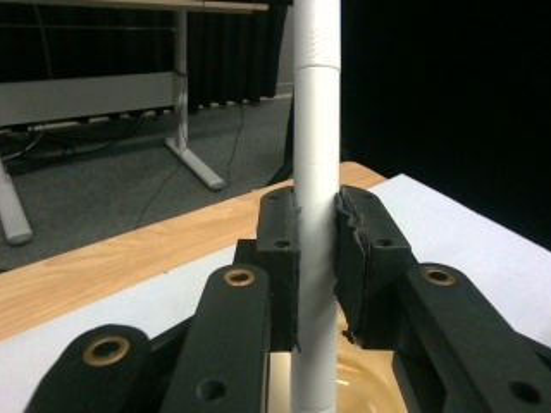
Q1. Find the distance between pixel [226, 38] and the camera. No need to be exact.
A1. From the lens, pixel [226, 38] is about 2.20 m away.

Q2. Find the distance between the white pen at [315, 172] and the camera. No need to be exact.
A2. From the lens, the white pen at [315, 172] is about 0.10 m away.

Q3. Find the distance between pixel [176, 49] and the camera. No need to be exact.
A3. From the lens, pixel [176, 49] is about 1.59 m away.

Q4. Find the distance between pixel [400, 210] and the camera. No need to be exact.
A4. From the lens, pixel [400, 210] is about 0.50 m away.

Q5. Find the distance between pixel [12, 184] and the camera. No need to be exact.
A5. From the lens, pixel [12, 184] is about 1.44 m away.

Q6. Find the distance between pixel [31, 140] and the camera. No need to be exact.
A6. From the lens, pixel [31, 140] is about 1.76 m away.

